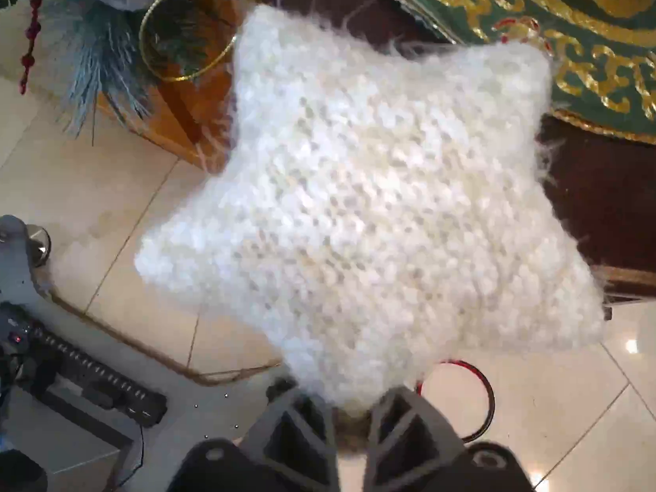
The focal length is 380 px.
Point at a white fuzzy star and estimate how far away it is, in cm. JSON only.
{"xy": [377, 208], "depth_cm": 7.7}
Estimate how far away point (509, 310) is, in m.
0.09
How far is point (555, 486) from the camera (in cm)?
78.6
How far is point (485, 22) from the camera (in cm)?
14.0
